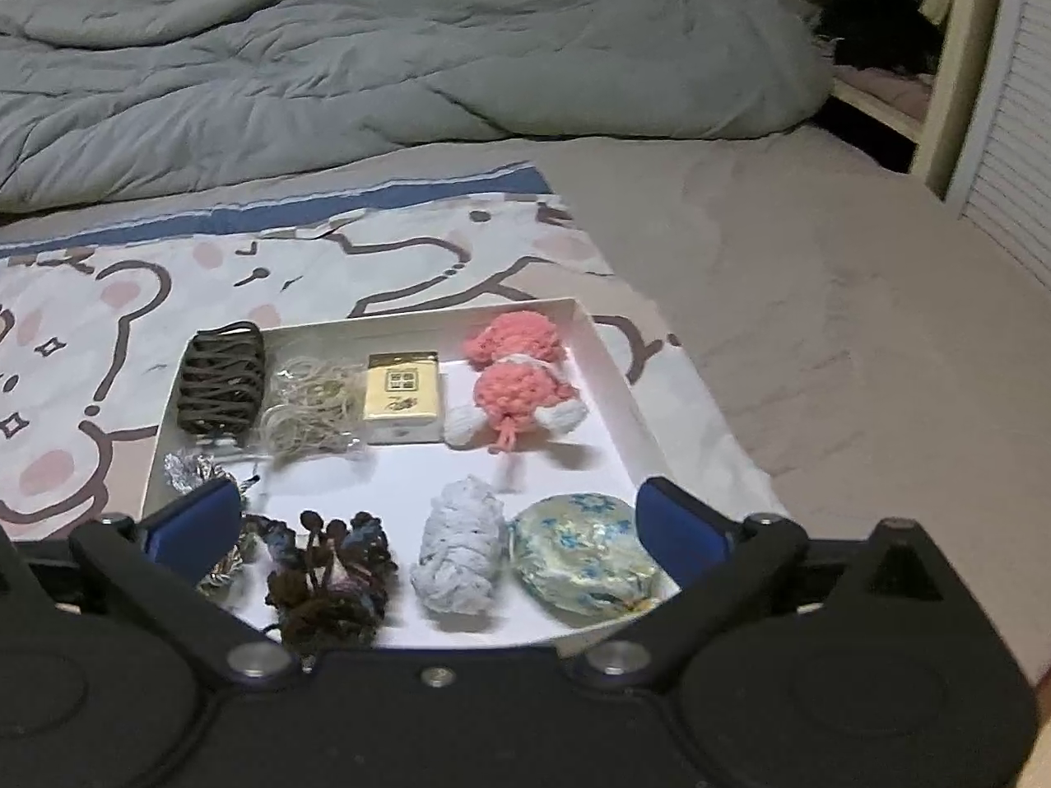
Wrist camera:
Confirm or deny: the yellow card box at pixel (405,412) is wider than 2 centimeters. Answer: yes
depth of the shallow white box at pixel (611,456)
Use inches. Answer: Roughly 16.5 inches.
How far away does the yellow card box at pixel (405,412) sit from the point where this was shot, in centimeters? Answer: Approximately 42.0 centimeters.
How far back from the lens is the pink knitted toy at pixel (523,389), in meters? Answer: Estimated at 0.407 meters.
